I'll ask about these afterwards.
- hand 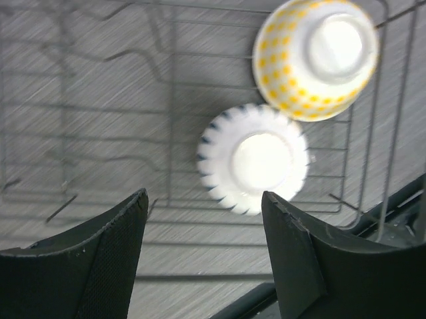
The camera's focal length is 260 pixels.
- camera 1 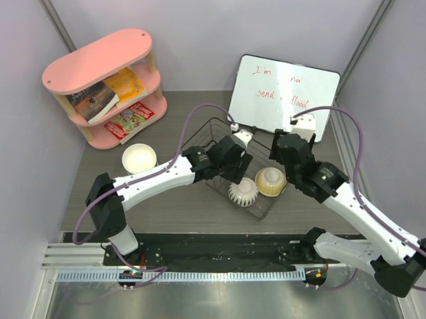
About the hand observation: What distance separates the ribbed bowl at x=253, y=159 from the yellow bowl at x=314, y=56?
98 mm

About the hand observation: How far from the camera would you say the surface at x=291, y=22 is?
222 mm

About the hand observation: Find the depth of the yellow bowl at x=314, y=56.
214 mm

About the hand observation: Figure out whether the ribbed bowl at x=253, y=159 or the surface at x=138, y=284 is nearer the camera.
The ribbed bowl at x=253, y=159

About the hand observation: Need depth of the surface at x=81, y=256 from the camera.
67 mm

